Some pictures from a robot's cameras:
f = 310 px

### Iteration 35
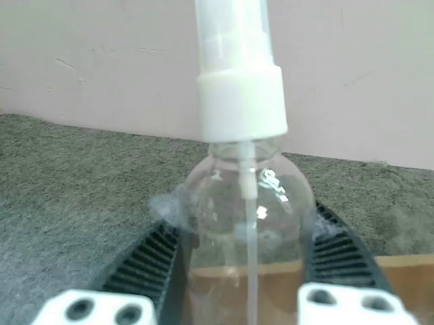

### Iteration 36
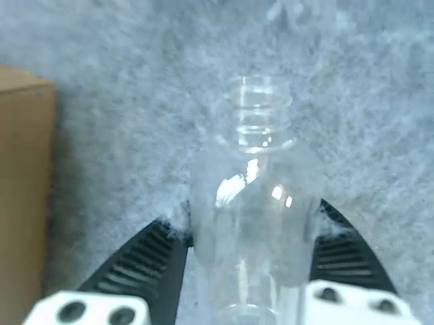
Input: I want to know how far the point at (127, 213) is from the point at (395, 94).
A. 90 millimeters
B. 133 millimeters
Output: B
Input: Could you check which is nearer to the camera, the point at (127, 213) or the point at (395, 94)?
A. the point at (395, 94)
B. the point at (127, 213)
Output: A
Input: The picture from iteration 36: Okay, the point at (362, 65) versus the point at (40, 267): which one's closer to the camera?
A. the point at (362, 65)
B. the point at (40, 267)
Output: A
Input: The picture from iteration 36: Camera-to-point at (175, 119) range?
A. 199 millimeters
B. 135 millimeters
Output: B
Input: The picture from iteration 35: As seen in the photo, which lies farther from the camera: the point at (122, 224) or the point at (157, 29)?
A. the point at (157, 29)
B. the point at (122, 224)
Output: A
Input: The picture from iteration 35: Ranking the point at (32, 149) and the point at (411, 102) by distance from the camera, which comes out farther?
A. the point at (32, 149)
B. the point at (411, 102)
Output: A
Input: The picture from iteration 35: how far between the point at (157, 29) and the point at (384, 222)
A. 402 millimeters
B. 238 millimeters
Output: B
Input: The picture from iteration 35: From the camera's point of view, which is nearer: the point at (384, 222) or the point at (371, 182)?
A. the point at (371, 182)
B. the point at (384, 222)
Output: B
